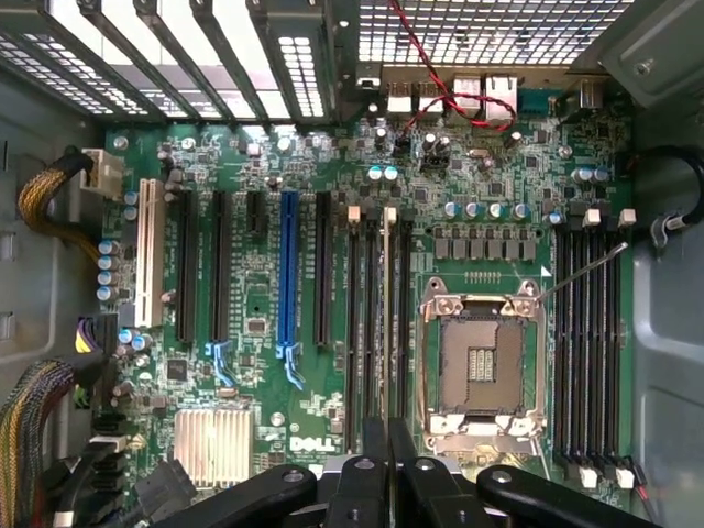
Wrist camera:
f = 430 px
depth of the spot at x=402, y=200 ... 0.26 m
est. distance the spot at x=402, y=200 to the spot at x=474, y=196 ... 0.04 m
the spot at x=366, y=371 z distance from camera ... 0.26 m
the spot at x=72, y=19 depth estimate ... 0.16 m
